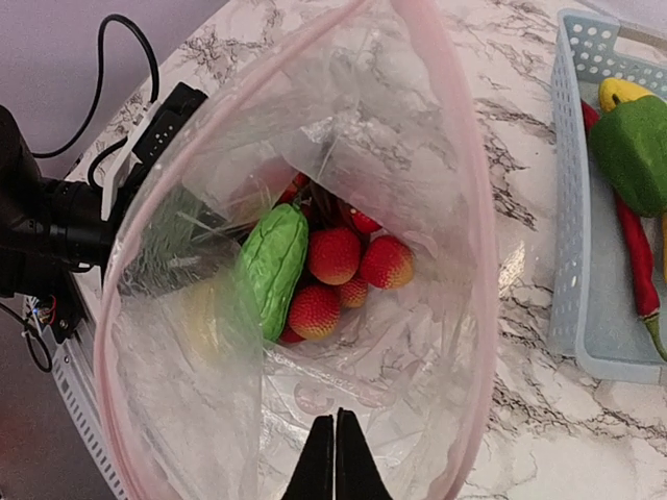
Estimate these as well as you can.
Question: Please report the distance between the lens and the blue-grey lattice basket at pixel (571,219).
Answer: About 214 millimeters

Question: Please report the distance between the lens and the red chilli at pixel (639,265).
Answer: About 207 millimeters

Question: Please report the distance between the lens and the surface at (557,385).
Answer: About 224 millimeters

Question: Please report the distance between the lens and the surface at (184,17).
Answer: About 512 millimeters

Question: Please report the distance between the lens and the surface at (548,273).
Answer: About 249 millimeters

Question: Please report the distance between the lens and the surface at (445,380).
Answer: About 251 millimeters

